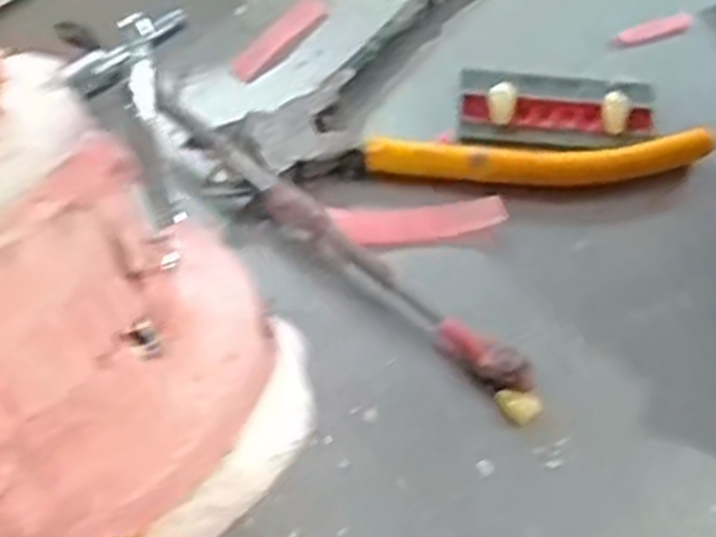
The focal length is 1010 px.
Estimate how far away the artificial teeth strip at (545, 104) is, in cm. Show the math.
Edge pixels: (458, 104), (654, 119)
True span across the view ≈ 6.0 cm
Span in pixels = √((654 − 458)² + (119 − 104)²) = 197 px
Distance = focal length × true span ÷ span in pixels = 1010 × 6.0 ÷ 197 = 30.8 cm
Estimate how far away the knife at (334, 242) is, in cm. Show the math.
Edge pixels: (158, 82), (541, 411)
True span across the view ≈ 14.1 cm
Span in pixels = √((541 − 158)² + (411 − 82)²) = 505 px
Distance = focal length × true span ÷ span in pixels = 1010 × 14.1 ÷ 505 = 28.2 cm
